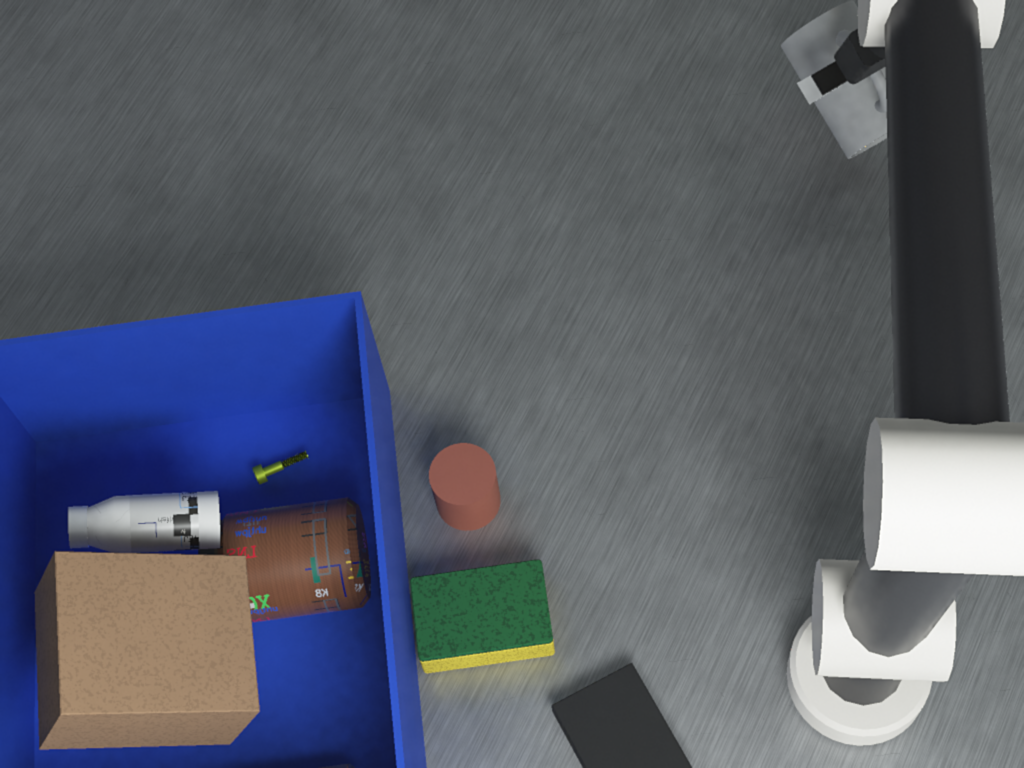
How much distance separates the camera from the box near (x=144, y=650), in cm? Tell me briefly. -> Approximately 113 centimeters.
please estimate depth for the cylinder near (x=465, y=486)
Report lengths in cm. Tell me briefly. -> 130 centimeters from the camera.
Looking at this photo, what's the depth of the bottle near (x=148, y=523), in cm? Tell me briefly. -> Around 122 centimeters.
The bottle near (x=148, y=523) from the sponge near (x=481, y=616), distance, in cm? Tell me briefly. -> Looks like 26 centimeters.
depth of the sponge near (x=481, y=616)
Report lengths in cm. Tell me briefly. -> Close to 127 centimeters.
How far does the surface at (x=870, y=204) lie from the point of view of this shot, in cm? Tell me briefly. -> About 145 centimeters from the camera.
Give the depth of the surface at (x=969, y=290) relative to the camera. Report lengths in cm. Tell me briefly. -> It's about 93 centimeters away.
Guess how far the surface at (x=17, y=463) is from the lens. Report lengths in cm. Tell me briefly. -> That's 134 centimeters.
